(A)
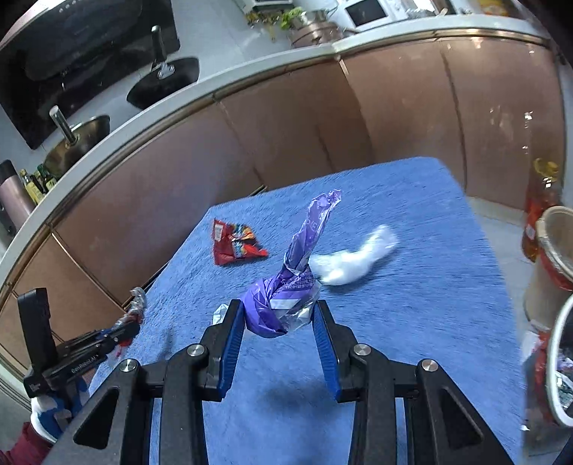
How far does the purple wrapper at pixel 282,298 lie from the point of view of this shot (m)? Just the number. 0.113
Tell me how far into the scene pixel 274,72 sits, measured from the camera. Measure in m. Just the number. 0.630
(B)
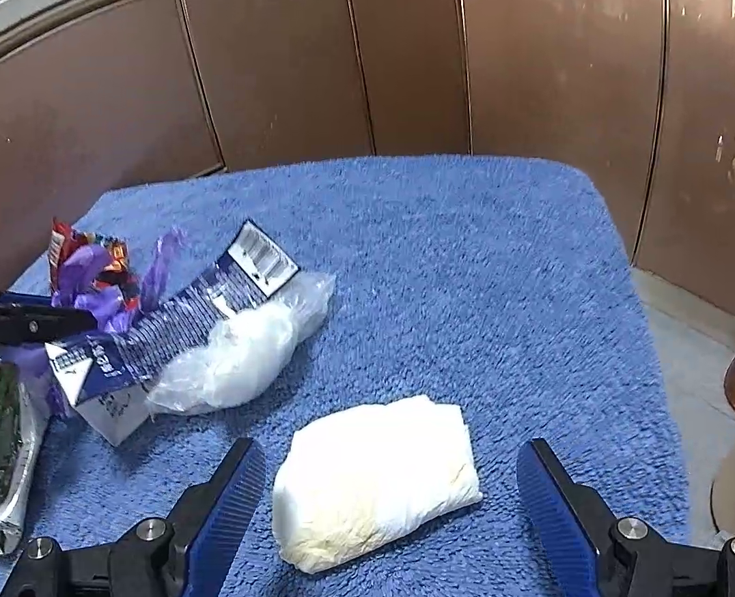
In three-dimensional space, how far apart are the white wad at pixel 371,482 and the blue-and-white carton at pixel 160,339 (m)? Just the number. 0.114
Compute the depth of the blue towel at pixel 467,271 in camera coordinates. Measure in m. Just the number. 0.225
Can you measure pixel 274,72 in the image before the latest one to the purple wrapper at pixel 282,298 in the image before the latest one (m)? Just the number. 0.766
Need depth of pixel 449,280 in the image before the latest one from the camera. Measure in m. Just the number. 0.183
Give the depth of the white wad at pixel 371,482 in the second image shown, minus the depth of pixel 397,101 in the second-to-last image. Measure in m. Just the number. -0.613
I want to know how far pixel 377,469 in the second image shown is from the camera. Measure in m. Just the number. 0.127
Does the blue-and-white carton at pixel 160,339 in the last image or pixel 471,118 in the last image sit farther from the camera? pixel 471,118 in the last image
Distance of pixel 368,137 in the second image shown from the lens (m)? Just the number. 0.767
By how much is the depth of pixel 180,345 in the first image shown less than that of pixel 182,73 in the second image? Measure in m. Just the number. 0.224
